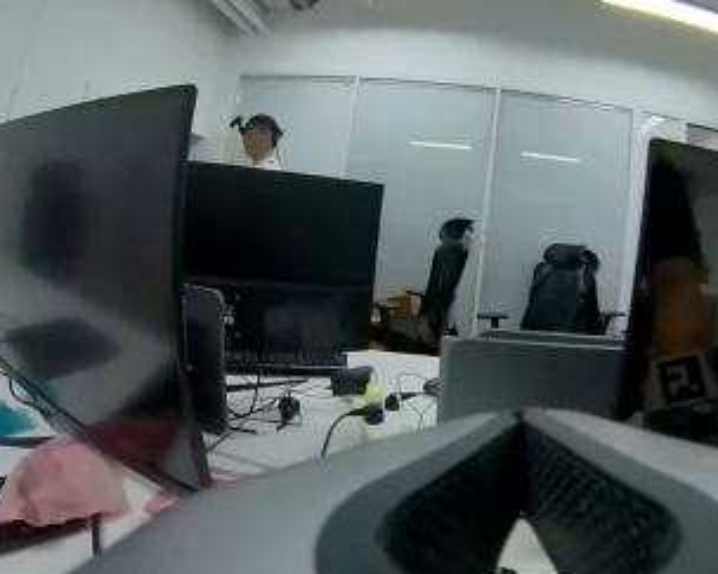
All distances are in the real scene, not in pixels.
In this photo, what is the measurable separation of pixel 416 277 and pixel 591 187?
1.575 meters

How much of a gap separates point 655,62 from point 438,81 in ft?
6.323

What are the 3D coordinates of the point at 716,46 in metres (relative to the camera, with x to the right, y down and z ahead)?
(2.980, -2.188, 1.594)

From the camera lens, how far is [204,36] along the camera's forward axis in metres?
2.849

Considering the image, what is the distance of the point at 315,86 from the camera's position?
2.895 meters

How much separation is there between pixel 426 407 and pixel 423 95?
2.596 metres

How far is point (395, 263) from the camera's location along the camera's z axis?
283.4 centimetres

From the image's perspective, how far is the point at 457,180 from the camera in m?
2.589

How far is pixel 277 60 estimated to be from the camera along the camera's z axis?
2993 mm

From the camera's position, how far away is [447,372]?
0.416 meters

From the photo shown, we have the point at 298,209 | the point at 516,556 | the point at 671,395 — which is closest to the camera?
the point at 671,395

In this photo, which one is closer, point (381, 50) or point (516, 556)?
point (516, 556)

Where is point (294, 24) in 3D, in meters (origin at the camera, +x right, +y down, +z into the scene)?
(-0.770, -2.317, 2.914)

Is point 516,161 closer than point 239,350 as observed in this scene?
No

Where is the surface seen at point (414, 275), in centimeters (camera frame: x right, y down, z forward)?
(42.3, -8.9, 279.8)

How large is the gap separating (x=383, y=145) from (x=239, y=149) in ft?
4.358

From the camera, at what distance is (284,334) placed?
0.789m

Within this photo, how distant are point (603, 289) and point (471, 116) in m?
1.765

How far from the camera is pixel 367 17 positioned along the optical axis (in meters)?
2.679

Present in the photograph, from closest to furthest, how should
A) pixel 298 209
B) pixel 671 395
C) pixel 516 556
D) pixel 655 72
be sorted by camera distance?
pixel 671 395
pixel 516 556
pixel 298 209
pixel 655 72

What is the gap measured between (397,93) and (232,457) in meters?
2.803

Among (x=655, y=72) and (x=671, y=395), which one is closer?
(x=671, y=395)

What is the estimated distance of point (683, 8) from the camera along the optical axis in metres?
1.166
